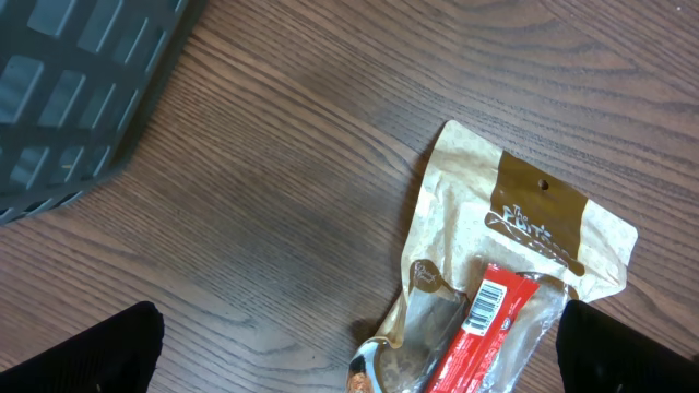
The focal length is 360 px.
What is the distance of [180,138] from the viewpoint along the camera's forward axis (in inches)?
9.61

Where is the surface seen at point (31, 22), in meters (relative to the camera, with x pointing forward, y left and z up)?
(0.118, 0.107, 0.059)

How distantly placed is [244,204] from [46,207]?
0.106 meters

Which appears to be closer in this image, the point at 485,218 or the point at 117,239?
the point at 485,218

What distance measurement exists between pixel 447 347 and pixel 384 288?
5.7 cm

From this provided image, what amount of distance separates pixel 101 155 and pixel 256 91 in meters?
0.100

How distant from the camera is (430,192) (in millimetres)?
223

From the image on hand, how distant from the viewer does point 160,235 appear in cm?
25.1

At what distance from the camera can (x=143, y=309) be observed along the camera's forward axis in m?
0.085

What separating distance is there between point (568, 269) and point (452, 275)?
0.068 m

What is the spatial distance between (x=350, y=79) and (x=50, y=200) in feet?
0.600

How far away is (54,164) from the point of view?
0.538 feet

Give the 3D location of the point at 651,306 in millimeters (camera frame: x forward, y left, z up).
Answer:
(251, -215, -78)

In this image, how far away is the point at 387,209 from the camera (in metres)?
0.247

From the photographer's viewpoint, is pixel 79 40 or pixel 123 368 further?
pixel 79 40

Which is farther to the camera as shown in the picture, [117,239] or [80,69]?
[117,239]

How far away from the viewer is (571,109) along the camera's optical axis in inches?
9.39

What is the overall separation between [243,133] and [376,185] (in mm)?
98

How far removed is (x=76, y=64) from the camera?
0.145m

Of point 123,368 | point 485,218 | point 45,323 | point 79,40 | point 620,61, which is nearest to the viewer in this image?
point 123,368

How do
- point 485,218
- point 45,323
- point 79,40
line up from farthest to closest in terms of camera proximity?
point 45,323, point 485,218, point 79,40

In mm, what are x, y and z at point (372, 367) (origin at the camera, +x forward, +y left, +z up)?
(233, -15, -112)

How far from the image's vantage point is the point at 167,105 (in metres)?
0.242
